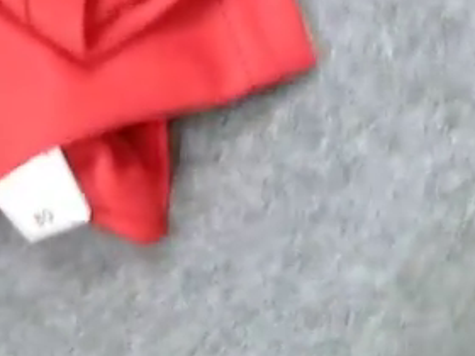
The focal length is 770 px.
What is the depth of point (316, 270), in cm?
19.1
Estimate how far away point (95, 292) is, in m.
0.19
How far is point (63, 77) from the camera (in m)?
0.15
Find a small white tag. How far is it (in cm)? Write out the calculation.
Pixel: (41, 199)
Edges: (7, 216), (77, 182)
Size in pixels = sqrt((77 - 7)^2 + (216 - 182)^2) = 78 px
Real size ≈ 1.6 cm
Depth = focal length * real size / size in pixels = 770 * 1.6 / 78 = 15.8 cm
